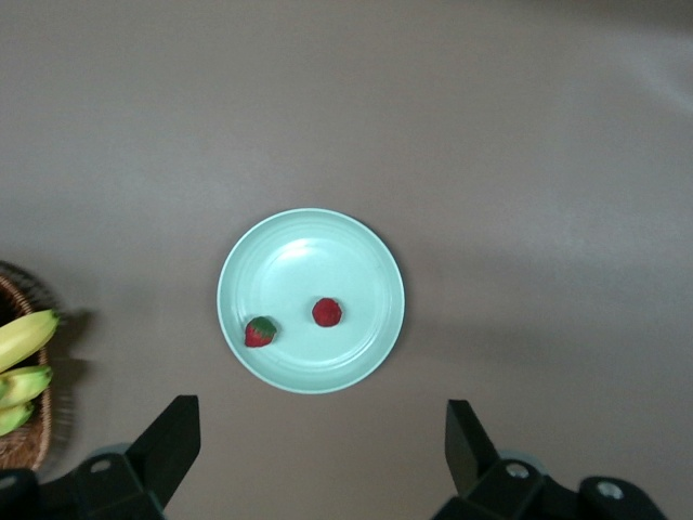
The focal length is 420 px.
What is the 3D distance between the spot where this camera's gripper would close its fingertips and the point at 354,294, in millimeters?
297

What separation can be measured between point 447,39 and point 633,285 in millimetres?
334

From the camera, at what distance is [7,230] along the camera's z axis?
470 millimetres

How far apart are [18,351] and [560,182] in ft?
1.910

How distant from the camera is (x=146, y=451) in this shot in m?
0.114

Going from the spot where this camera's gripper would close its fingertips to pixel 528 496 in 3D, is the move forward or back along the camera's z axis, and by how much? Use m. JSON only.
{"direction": "back", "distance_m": 0.069}

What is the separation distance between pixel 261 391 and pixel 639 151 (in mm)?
491

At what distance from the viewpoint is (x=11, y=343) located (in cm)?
40.9

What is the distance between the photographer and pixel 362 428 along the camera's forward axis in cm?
48.0

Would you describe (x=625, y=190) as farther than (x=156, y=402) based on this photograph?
No

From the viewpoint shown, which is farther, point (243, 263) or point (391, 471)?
point (391, 471)

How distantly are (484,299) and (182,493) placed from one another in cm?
42.0

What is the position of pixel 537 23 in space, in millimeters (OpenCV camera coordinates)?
(197, -253, 436)

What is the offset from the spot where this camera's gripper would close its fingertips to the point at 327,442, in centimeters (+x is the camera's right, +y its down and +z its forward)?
(-1.5, 14.3, 31.9)

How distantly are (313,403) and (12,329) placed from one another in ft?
1.033

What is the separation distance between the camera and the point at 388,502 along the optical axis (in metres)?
0.488

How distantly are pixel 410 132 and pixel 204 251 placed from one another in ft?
0.858

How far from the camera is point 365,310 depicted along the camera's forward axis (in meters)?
0.460

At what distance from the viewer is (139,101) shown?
454 millimetres

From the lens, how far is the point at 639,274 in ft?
1.495

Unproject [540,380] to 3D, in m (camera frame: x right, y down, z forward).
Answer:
(0.215, 0.130, 0.469)

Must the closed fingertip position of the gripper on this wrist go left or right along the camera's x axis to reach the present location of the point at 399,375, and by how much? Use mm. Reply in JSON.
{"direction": "right", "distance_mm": 66}

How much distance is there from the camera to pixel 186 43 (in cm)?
44.7

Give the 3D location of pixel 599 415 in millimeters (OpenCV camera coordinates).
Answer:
(283, 171, 472)

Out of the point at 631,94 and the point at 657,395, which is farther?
the point at 657,395
